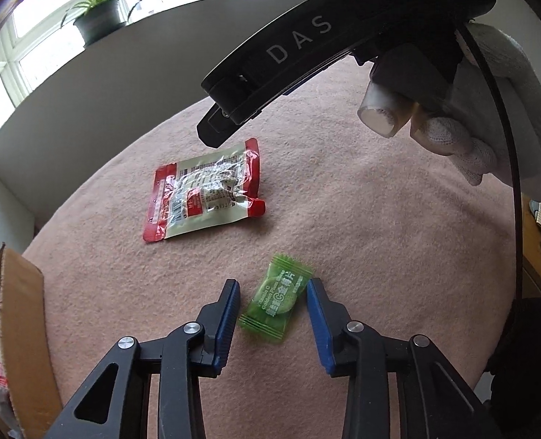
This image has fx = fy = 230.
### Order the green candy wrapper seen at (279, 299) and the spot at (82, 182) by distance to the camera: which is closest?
green candy wrapper seen at (279, 299)

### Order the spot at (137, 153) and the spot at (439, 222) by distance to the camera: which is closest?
spot at (439, 222)

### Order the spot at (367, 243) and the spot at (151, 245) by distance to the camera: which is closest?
spot at (367, 243)

